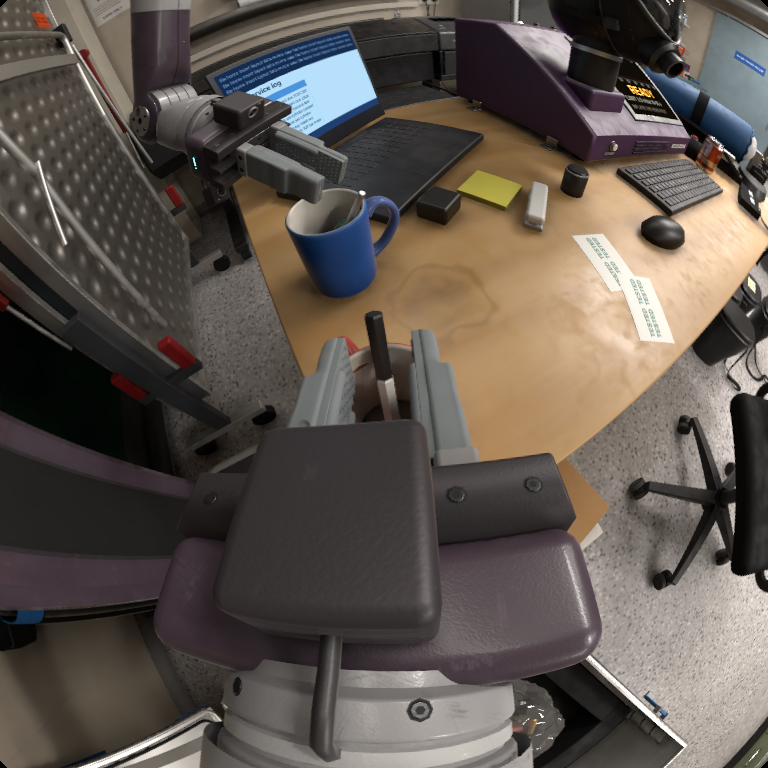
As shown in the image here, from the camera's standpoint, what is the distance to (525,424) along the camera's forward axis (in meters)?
0.268

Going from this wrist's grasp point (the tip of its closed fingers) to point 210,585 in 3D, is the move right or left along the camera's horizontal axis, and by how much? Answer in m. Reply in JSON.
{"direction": "left", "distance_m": 0.035}

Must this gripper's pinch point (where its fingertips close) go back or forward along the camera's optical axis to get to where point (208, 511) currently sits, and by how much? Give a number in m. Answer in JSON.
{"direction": "back", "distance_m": 0.089}

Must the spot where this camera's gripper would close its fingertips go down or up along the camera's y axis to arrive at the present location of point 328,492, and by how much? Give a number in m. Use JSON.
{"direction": "down", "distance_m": 0.029}

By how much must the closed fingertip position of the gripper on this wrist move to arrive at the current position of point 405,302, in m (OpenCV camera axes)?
(0.024, -0.073, 0.176)

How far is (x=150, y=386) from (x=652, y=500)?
1568 mm

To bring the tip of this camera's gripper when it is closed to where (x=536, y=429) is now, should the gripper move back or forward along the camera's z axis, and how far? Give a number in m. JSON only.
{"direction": "forward", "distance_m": 0.107}

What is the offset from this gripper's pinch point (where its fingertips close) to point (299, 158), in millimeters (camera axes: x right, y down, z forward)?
(-75, -191, 79)

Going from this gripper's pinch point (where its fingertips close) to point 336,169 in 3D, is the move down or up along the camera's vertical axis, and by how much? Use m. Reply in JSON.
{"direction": "up", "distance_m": 0.171}

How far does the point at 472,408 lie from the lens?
28.0 centimetres

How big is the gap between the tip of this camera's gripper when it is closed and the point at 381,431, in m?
0.105

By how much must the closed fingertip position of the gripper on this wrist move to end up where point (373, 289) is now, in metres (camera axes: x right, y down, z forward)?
(-0.010, -0.091, 0.188)

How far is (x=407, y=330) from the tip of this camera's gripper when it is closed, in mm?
168

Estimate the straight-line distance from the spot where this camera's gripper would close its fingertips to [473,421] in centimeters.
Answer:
14.9

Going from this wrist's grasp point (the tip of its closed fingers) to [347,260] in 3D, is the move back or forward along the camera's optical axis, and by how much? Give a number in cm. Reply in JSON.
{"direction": "forward", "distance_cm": 13.4}

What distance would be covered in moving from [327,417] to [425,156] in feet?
1.665

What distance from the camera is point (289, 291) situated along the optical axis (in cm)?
36.0

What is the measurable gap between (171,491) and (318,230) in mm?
544

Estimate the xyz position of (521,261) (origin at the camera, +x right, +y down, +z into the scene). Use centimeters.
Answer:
(16.3, -14.5, 34.2)

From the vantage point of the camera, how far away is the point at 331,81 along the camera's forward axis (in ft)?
1.305
